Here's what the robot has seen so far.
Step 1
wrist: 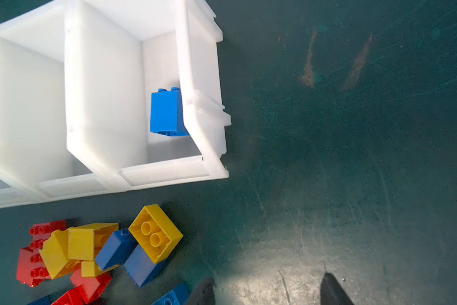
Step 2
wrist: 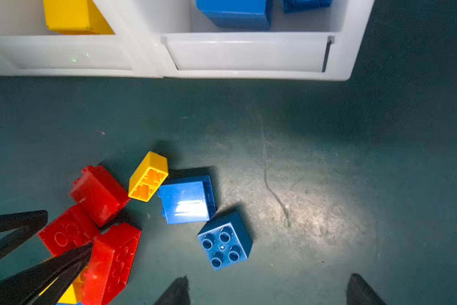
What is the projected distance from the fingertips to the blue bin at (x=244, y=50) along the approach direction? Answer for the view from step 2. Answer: 8.2 cm
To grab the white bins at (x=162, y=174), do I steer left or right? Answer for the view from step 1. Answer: Left
